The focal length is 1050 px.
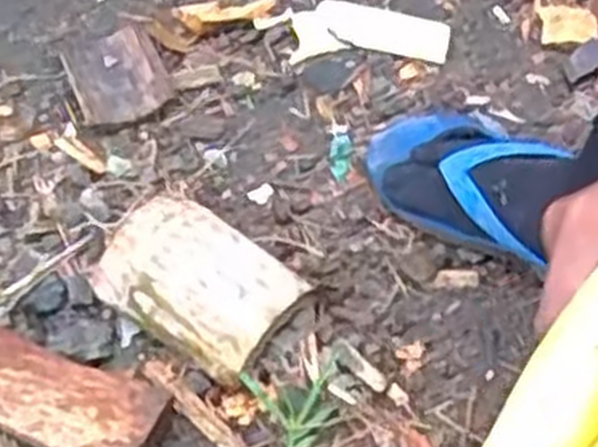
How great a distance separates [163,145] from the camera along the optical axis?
30.96 inches

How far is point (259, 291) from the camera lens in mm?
663

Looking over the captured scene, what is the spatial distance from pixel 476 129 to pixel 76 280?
1.014 ft

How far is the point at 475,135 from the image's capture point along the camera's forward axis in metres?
0.763

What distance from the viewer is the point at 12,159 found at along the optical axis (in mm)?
777

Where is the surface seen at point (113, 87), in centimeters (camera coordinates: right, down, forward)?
(-14.6, -10.7, 81.8)

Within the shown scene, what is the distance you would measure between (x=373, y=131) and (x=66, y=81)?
0.250 m

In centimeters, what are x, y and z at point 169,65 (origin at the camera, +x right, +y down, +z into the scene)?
(-10.5, -12.9, 84.0)

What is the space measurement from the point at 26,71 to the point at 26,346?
10.94 inches

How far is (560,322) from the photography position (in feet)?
1.178

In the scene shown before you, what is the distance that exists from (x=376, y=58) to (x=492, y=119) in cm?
11.4

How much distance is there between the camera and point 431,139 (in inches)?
29.99

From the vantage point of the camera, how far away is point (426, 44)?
87.3 cm

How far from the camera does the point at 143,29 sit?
0.857 meters

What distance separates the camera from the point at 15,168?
77.3 cm

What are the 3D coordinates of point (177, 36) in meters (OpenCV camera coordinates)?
(-0.101, -0.157, 0.863)

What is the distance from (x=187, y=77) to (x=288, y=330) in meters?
0.254

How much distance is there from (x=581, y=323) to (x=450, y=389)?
1.039ft
